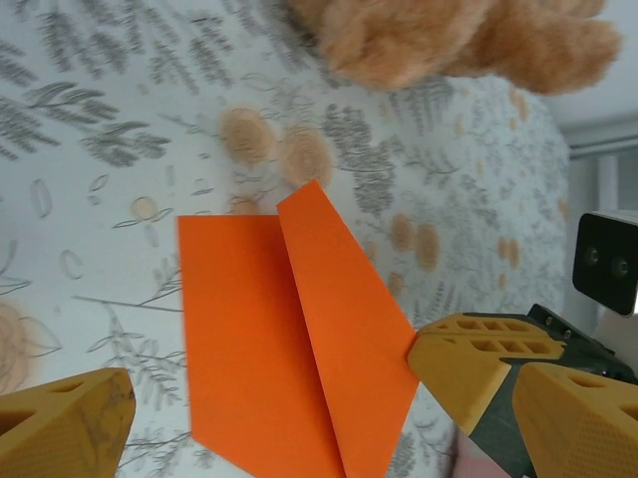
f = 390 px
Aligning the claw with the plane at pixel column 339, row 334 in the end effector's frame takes 1 centimeter to the right and 4 centimeters down.
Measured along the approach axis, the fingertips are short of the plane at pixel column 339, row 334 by 7 centimeters.
